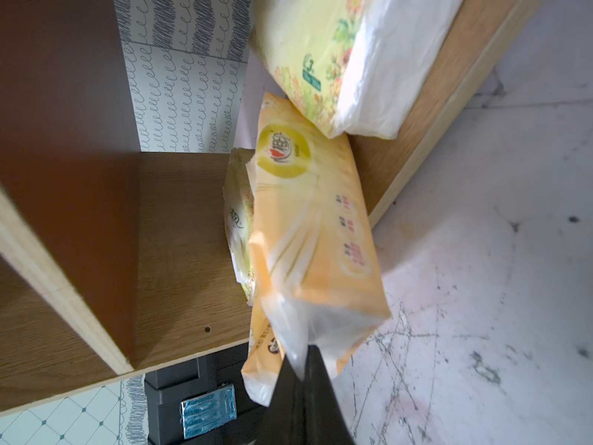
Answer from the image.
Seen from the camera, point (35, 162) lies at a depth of three inches.
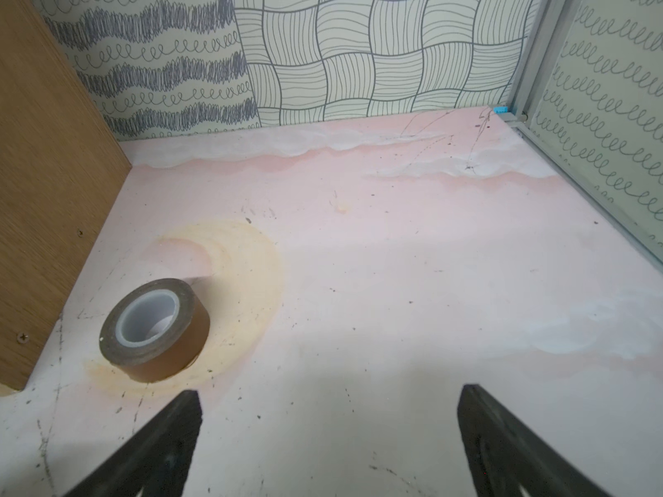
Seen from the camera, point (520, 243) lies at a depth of nine inches.
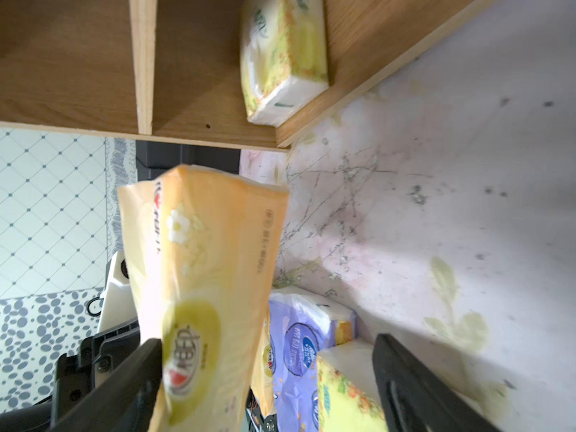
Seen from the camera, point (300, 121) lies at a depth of ten inches.
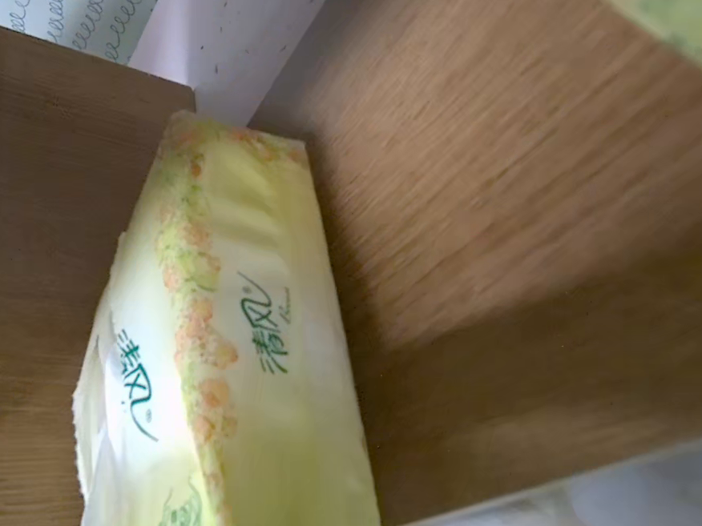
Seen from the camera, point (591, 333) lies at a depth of four inches.
